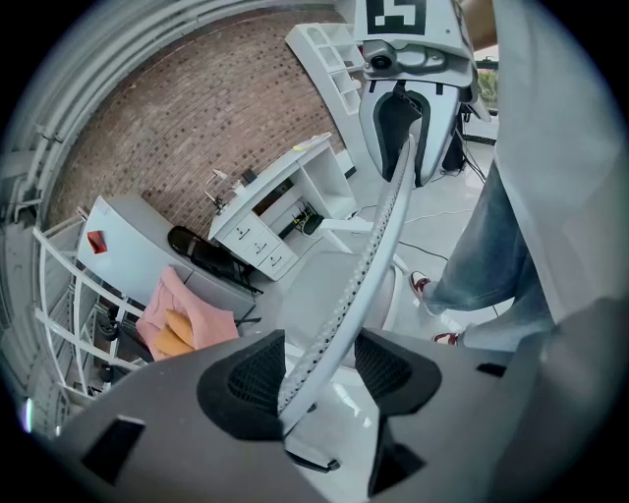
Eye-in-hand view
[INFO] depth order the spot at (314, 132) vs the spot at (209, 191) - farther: The spot at (314, 132).
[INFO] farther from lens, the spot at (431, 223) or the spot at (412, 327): The spot at (431, 223).
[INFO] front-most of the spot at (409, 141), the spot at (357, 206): The spot at (409, 141).
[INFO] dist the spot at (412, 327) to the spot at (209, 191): 1891 mm.
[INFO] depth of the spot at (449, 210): 878 mm.
